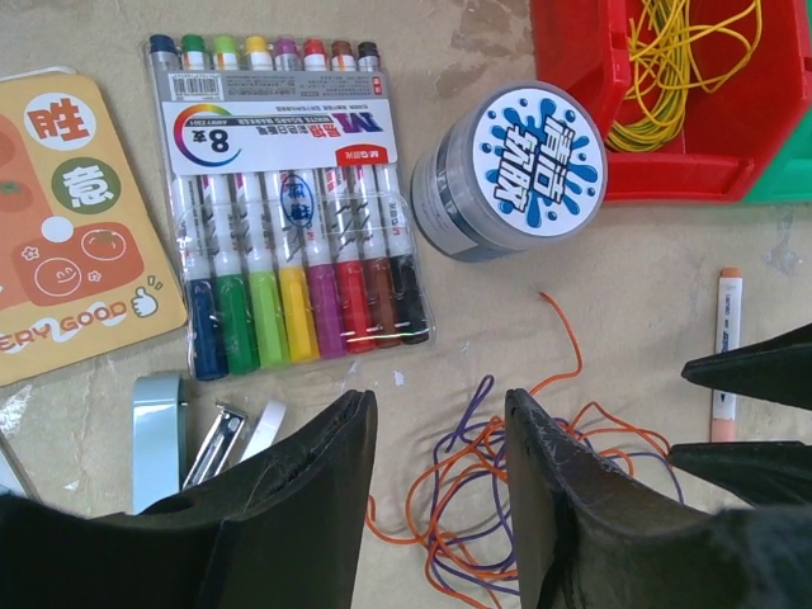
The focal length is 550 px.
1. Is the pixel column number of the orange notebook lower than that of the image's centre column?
yes
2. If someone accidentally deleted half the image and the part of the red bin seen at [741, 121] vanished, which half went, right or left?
right
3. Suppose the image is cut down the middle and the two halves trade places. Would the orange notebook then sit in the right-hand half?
yes
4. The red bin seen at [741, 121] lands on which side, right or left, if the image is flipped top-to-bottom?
right
